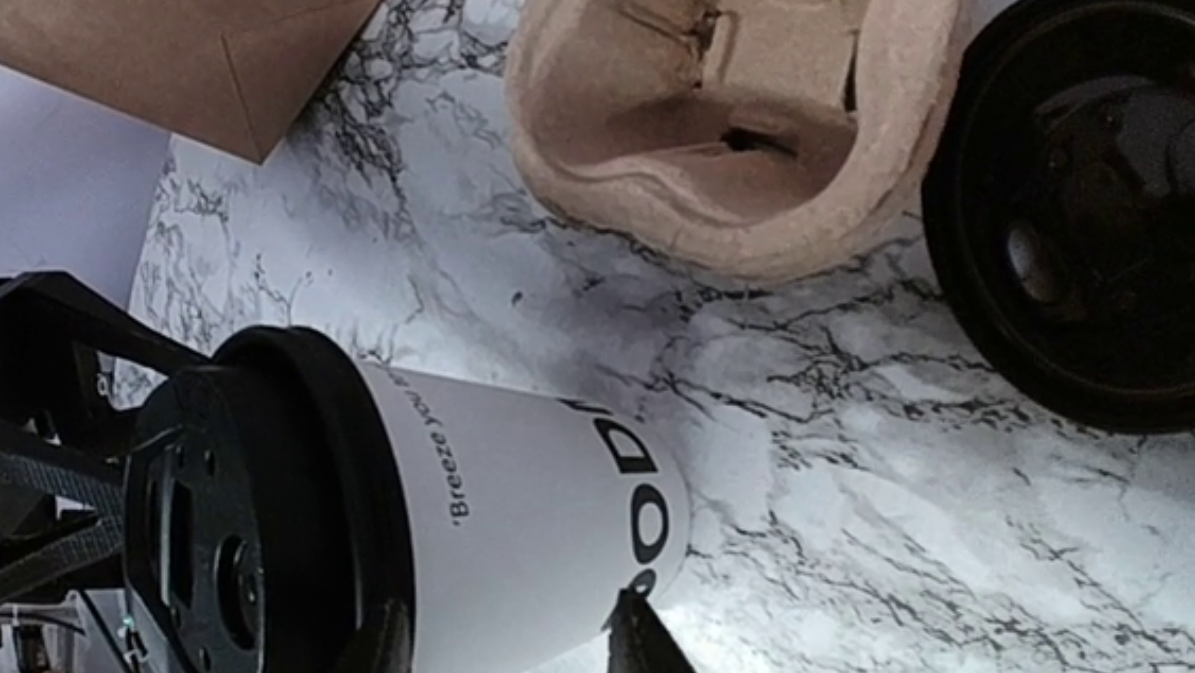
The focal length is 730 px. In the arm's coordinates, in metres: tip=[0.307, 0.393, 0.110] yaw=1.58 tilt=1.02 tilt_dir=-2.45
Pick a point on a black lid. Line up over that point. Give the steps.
Black lid: pixel (1062, 179)
Spot straight below the gripper: (795, 547)
Offset right in the image ≈ 0.076 m
Offset up in the image ≈ 0.073 m
Image right, in the arm's axes = (cos(yaw), sin(yaw)) = (cos(1.58), sin(1.58)) = (-0.009, 1.000)
Image up, in the arm's axes = (-sin(yaw), cos(yaw)) = (-1.000, -0.009)
Move = offset right × image right + offset up × image up = 0.076 × (-0.009, 1.000) + 0.073 × (-1.000, -0.009) = (-0.074, 0.075) m
Target = tip + move = (0.307, 0.393) + (-0.074, 0.075) = (0.233, 0.468) m
Distance to move = √((-0.074)² + 0.075²) = 0.105 m
Lined up already (within 0.02 m)? 0.105 ≥ 0.02, so no
